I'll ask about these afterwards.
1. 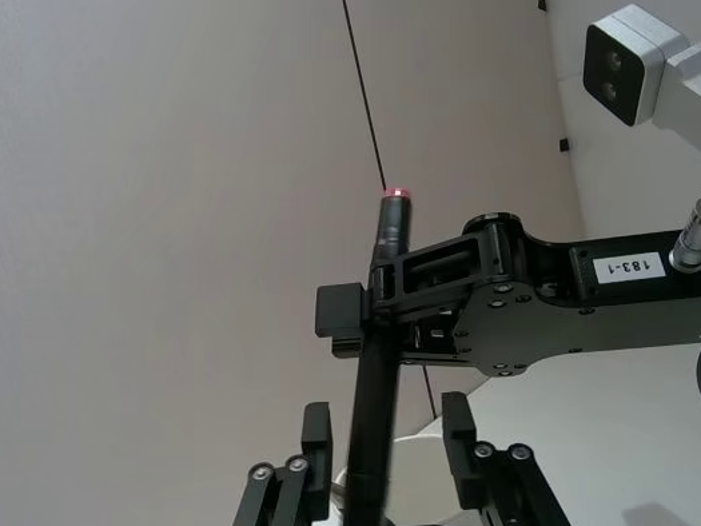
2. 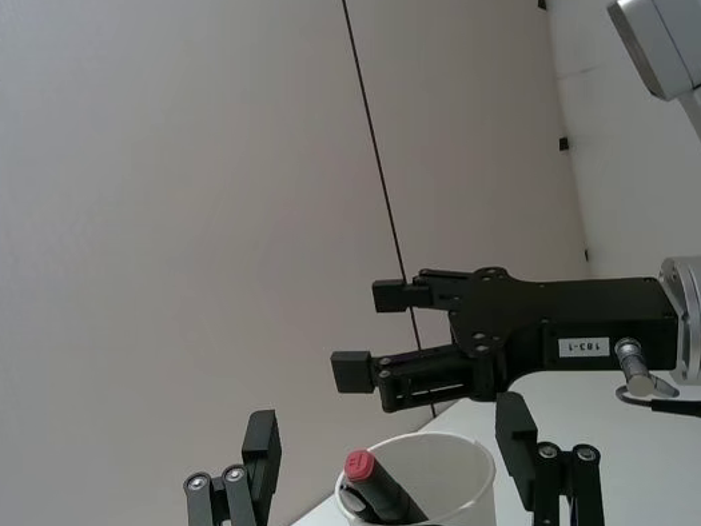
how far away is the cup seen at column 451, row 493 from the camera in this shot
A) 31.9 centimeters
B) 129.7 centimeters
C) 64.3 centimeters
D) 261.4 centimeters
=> A) 31.9 centimeters
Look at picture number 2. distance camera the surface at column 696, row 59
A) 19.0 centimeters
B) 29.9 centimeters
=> A) 19.0 centimeters
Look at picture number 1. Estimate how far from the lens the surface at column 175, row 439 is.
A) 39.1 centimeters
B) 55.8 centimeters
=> A) 39.1 centimeters
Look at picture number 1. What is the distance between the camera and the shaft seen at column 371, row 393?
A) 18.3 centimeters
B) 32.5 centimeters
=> A) 18.3 centimeters
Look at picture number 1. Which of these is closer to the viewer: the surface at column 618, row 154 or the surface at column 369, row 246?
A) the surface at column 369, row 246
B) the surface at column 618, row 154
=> A) the surface at column 369, row 246
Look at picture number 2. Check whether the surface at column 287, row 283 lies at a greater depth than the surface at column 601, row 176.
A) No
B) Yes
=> A) No
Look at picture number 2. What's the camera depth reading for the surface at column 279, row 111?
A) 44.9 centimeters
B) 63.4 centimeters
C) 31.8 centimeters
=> A) 44.9 centimeters
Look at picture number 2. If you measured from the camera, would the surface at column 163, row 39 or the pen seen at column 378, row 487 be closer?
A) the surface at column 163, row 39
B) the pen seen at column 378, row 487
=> B) the pen seen at column 378, row 487
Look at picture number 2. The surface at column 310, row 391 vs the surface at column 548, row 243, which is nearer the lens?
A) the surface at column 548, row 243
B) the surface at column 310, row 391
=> B) the surface at column 310, row 391
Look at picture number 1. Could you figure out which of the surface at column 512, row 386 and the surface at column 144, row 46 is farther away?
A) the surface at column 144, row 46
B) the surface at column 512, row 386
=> B) the surface at column 512, row 386
